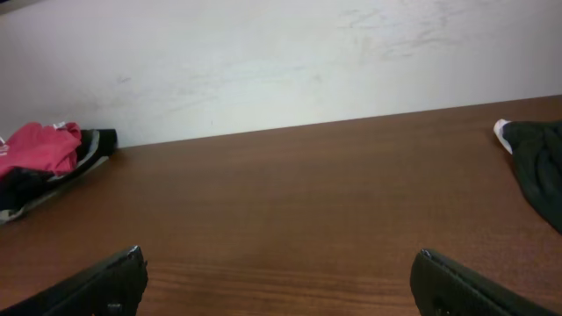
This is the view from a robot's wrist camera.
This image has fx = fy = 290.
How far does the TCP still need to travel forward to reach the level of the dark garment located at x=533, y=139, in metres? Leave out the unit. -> 0.281
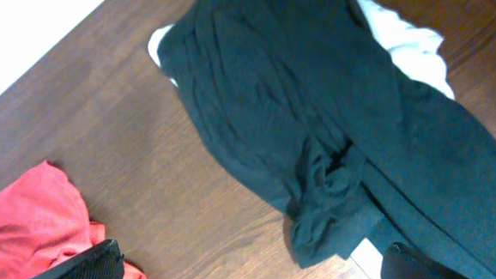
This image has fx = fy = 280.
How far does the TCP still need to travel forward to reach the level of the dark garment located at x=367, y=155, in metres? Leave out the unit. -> 0.235
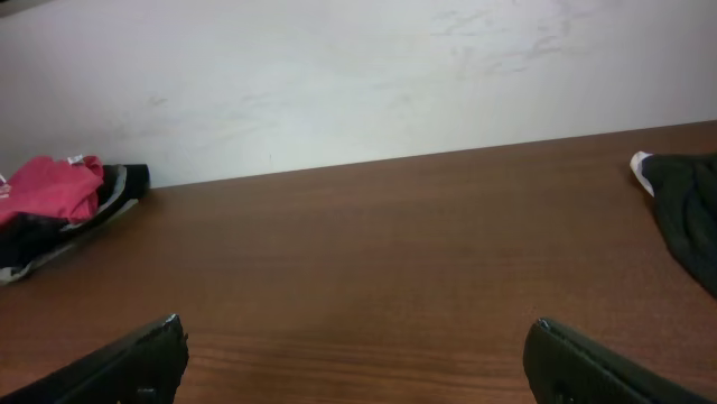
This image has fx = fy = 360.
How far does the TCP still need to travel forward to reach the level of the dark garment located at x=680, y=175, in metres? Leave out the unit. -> 0.283
